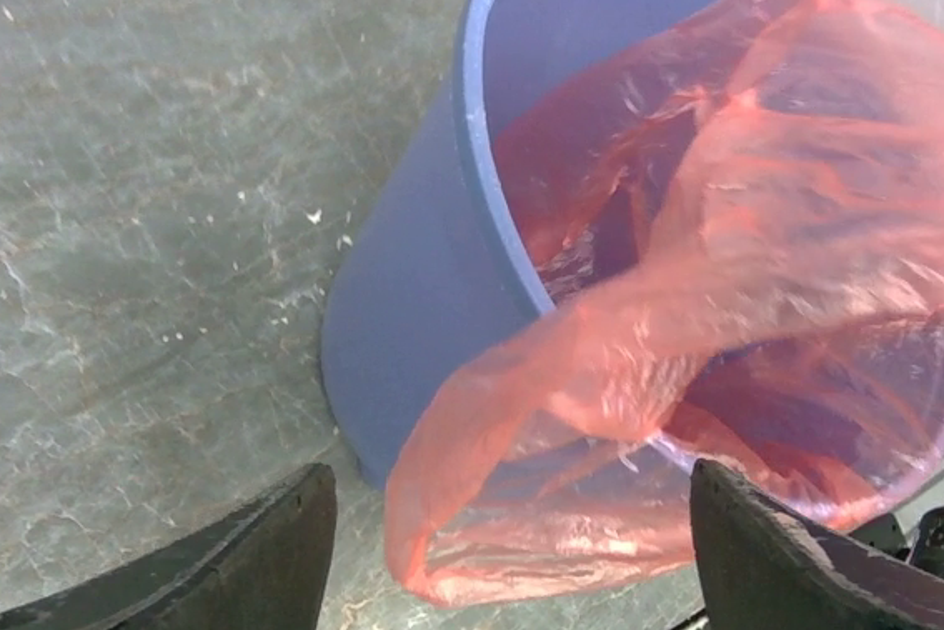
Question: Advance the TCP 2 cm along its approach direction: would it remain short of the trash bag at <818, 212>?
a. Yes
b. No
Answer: a

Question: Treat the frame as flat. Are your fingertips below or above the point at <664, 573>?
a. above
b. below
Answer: a

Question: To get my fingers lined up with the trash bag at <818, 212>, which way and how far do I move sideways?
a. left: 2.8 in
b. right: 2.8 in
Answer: b

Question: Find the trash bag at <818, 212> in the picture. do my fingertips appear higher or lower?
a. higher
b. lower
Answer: b

